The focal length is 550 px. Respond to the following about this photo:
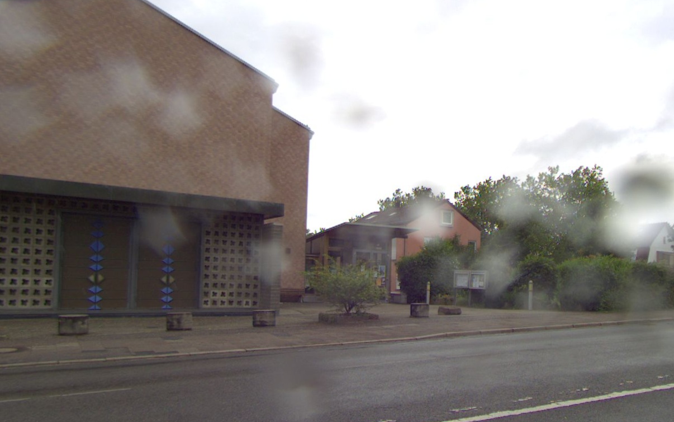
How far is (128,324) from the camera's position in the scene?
14.4m

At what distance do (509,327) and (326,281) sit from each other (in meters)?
5.27

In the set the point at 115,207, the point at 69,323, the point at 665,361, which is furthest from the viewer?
the point at 115,207

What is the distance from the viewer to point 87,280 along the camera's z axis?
18.6m

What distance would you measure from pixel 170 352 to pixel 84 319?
6503 mm

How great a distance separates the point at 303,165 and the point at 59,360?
67.3 feet

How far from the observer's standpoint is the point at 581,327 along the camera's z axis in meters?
14.1

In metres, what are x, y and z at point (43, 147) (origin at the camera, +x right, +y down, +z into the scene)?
(-10.67, -2.16, 21.58)

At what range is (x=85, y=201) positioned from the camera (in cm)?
1871

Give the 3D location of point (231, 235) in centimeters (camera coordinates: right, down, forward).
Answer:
(-384, 89, 2079)

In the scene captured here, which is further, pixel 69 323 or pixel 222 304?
pixel 222 304

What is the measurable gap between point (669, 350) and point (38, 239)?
17606 millimetres

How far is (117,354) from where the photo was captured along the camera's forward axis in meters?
10.1

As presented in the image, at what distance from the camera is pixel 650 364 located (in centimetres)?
763

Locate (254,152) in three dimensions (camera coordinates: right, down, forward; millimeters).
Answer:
(-3613, -2461, 25370)

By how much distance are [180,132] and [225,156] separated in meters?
2.02

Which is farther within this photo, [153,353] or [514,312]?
[514,312]

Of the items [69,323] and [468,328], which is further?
[468,328]

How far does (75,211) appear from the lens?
61.3 feet

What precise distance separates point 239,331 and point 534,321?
825 centimetres

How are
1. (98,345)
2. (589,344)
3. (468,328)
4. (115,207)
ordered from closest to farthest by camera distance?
(589,344), (98,345), (468,328), (115,207)

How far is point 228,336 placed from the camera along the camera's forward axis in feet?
39.9

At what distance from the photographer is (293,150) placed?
95.2ft
